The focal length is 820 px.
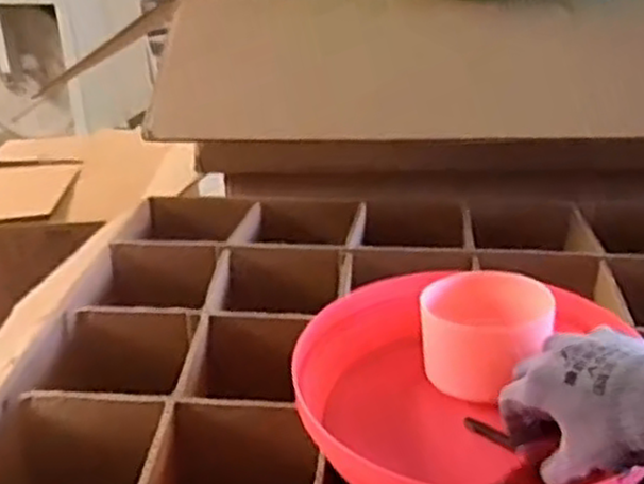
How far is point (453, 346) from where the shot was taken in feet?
1.77

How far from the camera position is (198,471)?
56.2 centimetres

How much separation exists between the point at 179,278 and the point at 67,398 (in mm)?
220

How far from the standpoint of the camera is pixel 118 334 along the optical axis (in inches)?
26.69

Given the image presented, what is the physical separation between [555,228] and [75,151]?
149.4cm

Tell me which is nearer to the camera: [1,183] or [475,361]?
[475,361]

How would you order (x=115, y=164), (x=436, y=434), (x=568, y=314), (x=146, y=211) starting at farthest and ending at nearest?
(x=115, y=164)
(x=146, y=211)
(x=568, y=314)
(x=436, y=434)

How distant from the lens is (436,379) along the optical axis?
555mm

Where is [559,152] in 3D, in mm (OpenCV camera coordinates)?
(289, -108, 1004)

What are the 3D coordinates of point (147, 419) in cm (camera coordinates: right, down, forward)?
(-12.1, 12.3, 56.1)

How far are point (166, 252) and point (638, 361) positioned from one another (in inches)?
18.66

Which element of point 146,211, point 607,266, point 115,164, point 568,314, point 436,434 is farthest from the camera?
point 115,164

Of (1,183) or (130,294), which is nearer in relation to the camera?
(130,294)

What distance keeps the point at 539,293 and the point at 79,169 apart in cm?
175.0

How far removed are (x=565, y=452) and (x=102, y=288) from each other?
0.48 meters

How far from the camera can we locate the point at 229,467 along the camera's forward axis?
56.3cm

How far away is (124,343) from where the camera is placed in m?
0.68

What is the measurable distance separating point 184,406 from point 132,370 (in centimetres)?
14.0

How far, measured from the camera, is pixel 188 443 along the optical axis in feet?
1.84

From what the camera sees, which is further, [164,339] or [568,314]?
[164,339]

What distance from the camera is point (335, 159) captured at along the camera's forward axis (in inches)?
40.20

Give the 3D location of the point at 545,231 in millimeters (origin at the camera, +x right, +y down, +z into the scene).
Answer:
(282, -13, 1034)

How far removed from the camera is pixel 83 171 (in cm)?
209.9
